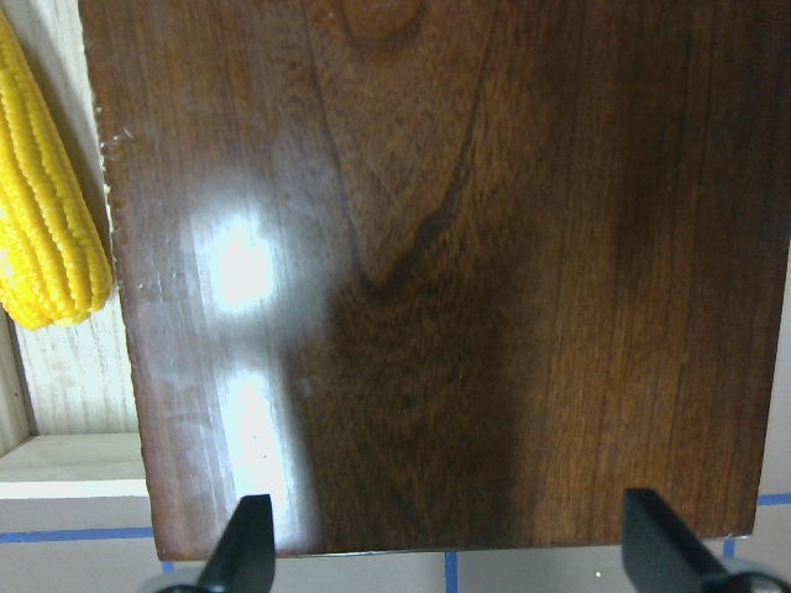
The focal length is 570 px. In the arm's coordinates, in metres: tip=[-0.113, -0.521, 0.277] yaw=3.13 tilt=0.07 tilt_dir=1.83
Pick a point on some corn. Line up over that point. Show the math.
Corn: at (56, 278)
Going straight down, the gripper lands at: (427, 412)
Offset right in the image ≈ -0.185 m
Offset up in the image ≈ 0.047 m
Image right, in the arm's axes = (cos(yaw), sin(yaw)) = (cos(3.13), sin(3.13)) = (-1.000, 0.012)
Image up, in the arm's axes = (-sin(yaw), cos(yaw)) = (-0.012, -1.000)
Move = offset right × image right + offset up × image up = -0.185 × (-1.000, 0.012) + 0.047 × (-0.012, -1.000) = (0.184, -0.049) m
Target = tip + move = (-0.113, -0.521) + (0.184, -0.049) = (0.071, -0.570) m
Distance to move = √(0.184² + (-0.049)²) = 0.190 m
Lined up already (within 0.02 m)? 0.190 ≥ 0.02, so no
